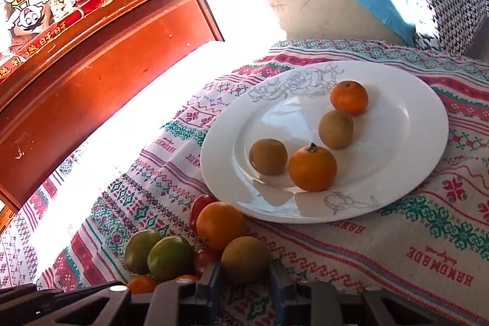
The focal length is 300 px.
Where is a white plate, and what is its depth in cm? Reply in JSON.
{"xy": [418, 152], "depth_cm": 17.0}
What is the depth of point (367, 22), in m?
0.281
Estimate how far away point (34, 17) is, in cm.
38.8
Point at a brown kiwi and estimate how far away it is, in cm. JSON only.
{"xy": [246, 259], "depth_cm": 14.2}
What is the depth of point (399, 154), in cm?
17.9
